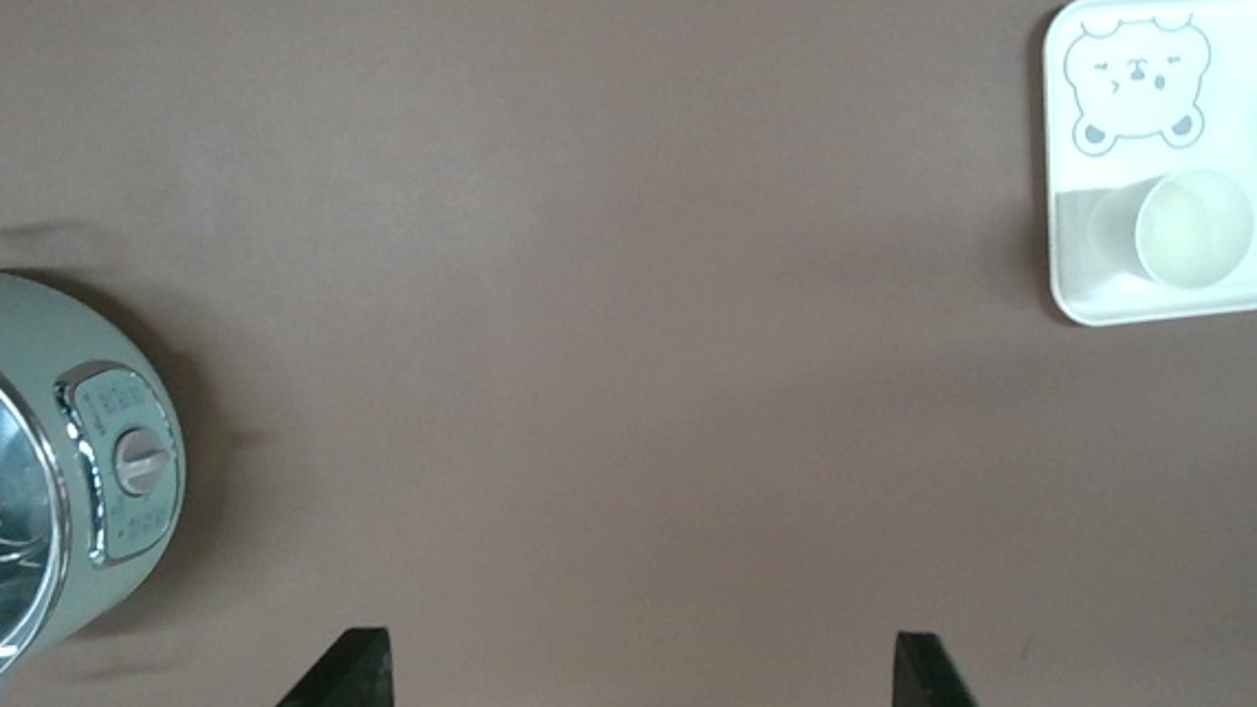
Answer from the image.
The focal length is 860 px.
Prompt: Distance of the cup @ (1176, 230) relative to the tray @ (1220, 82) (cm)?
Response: 12.8 centimeters

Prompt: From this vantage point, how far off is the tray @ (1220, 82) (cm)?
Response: 58.5 centimeters

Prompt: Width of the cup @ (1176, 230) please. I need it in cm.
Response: 7.0 centimeters

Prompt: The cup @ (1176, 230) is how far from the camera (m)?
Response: 0.545 meters

